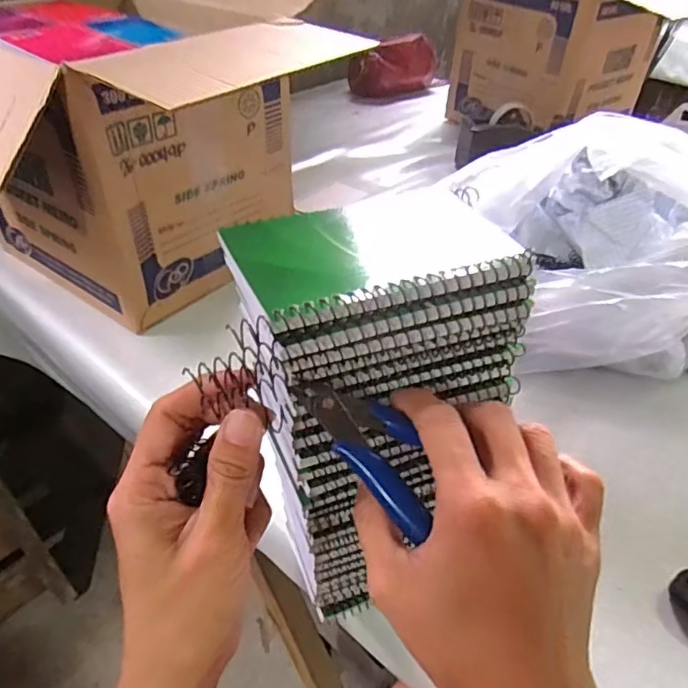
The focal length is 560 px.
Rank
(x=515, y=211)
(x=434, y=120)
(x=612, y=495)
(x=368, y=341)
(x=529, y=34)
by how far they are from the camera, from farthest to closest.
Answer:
1. (x=434, y=120)
2. (x=529, y=34)
3. (x=515, y=211)
4. (x=612, y=495)
5. (x=368, y=341)

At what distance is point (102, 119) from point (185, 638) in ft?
1.534

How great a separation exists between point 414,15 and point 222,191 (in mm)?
1359

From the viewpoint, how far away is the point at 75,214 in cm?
58.8

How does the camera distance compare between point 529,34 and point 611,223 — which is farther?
point 529,34

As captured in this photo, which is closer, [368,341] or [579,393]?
[368,341]

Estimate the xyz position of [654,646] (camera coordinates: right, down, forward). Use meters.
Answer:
(0.221, 0.215, 0.397)

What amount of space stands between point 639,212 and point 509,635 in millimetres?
541

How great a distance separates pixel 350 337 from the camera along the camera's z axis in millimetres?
234

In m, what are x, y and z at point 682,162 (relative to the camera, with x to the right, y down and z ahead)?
(0.315, -0.169, 0.521)

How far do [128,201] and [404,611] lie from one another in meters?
0.500

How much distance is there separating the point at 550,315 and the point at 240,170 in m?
0.392

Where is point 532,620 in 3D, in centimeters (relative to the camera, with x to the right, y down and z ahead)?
(6.4, 9.4, 18.9)

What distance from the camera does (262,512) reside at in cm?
24.5

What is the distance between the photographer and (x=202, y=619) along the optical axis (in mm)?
210

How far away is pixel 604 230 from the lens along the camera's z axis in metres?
0.607

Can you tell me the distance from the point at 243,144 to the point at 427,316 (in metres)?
0.485

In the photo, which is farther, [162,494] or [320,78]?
[320,78]

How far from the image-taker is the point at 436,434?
0.219 m

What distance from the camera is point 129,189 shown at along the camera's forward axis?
56.6 cm

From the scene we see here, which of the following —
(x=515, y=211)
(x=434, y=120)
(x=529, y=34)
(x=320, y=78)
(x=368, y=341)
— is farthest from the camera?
(x=320, y=78)

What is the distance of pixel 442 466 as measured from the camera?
0.211 meters

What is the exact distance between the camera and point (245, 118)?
2.077 feet
